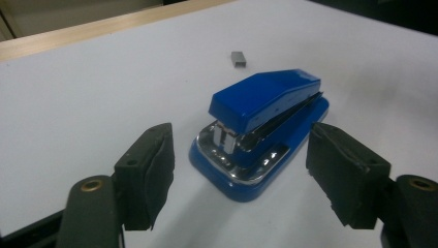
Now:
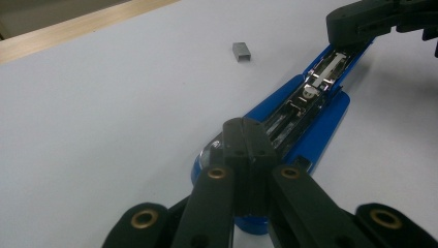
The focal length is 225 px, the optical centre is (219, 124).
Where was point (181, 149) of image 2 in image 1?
[181, 132]
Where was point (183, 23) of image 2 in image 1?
[188, 32]
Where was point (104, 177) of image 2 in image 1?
[115, 149]
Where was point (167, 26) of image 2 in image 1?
[175, 34]
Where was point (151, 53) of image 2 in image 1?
[159, 55]
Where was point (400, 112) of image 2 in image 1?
[371, 116]
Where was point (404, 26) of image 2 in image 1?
moved
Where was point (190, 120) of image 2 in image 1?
[190, 110]
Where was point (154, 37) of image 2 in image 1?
[162, 42]
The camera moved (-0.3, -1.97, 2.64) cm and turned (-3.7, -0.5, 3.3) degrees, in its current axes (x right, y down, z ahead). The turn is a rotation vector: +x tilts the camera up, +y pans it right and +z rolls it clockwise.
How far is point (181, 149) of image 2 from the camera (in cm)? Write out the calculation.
Same point in image 1: (181, 132)
Lens distortion: small
With the camera's turn undone = (181, 132) rotated by (3.7, 0.5, -3.3) degrees = (183, 120)
Shift in y = 120 − 149 = -29 px
Pixels from centre = 120 − 124 = -4 px
Depth = (focal length × move down − pixels from centre × move ahead) ÷ shift = (225 × (-1.97) − (-4) × 2.64) ÷ (-29) = (-443.25 − (-10.56)) ÷ (-29) = -432.69 ÷ (-29) = 14.9 cm
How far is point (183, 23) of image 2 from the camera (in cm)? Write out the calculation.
Same point in image 1: (188, 32)
Lens distortion: small
With the camera's turn undone = (188, 32) rotated by (3.7, 0.5, -3.3) degrees = (183, 17)
Shift in y = 17 − 23 = -6 px, too small to triangulate
Depth by eye ≈ 27.4 cm
